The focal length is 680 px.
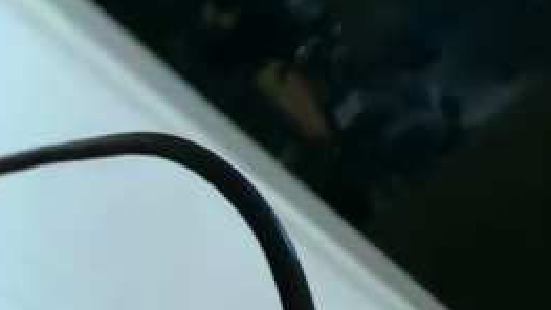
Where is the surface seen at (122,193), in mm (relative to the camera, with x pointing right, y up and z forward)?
(-128, -33, 584)

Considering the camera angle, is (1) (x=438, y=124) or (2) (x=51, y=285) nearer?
(2) (x=51, y=285)

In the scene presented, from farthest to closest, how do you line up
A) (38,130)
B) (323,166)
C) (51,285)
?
(323,166), (51,285), (38,130)

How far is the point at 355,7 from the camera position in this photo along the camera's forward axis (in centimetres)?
92.3

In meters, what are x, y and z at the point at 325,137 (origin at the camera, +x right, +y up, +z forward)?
(0.073, 0.025, 0.974)

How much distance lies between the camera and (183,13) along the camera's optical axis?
87.3 centimetres

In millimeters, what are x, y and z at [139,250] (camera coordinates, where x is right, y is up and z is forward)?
(-120, -85, 613)

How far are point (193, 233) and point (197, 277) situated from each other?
0.049m

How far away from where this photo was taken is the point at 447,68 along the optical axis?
96.7cm

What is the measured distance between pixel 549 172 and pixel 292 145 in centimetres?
39.7

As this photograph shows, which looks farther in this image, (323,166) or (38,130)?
(323,166)

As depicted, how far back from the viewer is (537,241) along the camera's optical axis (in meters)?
1.036

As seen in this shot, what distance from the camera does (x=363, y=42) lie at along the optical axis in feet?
3.089

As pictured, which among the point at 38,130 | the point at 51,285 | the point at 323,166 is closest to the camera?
the point at 38,130

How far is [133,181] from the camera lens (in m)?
0.580

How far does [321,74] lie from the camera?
3.102 feet

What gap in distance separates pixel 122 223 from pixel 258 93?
381 mm

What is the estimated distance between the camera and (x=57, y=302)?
0.624 m

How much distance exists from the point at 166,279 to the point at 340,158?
0.419 m

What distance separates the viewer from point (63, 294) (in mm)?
620

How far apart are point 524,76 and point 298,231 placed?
1.670ft

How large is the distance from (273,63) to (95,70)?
419 millimetres
